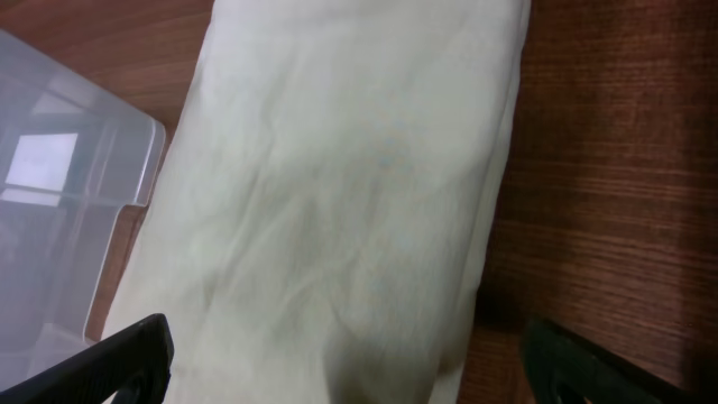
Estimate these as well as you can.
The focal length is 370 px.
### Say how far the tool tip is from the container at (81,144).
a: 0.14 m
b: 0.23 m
b: 0.23 m

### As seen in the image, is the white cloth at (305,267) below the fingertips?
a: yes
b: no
b: no

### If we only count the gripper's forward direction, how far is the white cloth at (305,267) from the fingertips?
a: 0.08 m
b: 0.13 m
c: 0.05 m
c: 0.05 m

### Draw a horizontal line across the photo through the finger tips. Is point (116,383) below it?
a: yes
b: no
a: yes

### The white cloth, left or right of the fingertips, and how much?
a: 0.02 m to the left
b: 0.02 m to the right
a: 0.02 m to the left

